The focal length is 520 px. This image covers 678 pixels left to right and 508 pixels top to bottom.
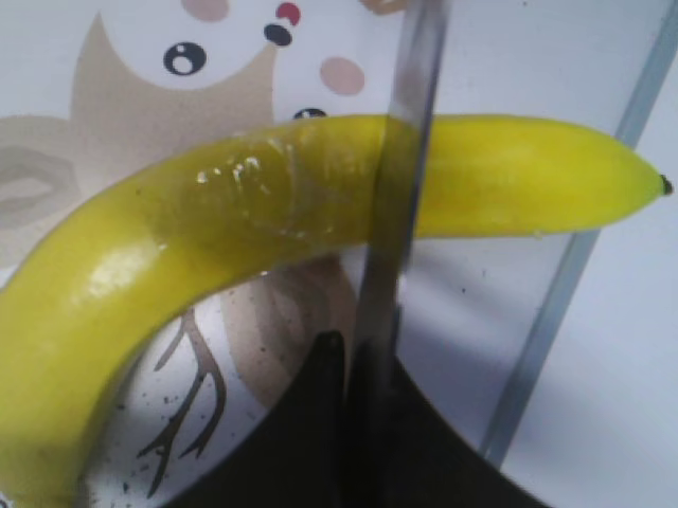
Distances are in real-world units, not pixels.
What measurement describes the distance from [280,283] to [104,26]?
0.080m

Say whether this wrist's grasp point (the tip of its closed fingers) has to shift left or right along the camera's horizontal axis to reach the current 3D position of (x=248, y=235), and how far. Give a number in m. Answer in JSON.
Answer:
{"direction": "left", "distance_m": 0.022}

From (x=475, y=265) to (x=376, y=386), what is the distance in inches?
2.68

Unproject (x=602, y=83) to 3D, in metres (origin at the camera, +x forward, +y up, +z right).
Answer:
(0.155, 0.046, 0.077)

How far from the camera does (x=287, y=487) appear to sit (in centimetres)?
6.4

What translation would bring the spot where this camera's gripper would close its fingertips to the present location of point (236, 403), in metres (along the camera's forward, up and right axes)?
(0.020, -0.012, -0.031)

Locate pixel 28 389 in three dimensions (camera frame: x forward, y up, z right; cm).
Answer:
(10.0, -2.9, -6.0)

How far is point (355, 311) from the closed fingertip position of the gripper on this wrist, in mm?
27

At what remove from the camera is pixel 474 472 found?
0.225ft

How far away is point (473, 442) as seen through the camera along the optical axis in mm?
151

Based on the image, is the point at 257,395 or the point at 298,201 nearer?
the point at 298,201

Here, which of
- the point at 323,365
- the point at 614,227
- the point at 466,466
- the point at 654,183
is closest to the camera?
the point at 466,466

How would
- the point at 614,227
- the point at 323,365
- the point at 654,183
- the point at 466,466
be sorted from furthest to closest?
the point at 614,227
the point at 654,183
the point at 323,365
the point at 466,466

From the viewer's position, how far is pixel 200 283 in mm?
107

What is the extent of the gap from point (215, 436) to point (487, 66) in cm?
12.7

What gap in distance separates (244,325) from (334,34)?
0.272 feet

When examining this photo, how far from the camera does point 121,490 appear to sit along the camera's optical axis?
13.4 cm

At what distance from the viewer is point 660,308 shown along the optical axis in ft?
0.535

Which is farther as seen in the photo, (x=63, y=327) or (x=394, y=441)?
(x=63, y=327)

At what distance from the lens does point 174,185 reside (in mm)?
111

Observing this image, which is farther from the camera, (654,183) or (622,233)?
(622,233)

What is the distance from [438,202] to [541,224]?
0.086 feet

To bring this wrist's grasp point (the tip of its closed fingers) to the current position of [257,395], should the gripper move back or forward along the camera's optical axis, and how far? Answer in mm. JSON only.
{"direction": "forward", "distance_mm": 21}

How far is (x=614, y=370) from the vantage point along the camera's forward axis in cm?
16.1

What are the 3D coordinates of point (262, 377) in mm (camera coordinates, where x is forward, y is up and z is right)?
(141, -37, -22)

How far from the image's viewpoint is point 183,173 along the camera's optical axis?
113 mm

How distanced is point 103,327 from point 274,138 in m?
0.053
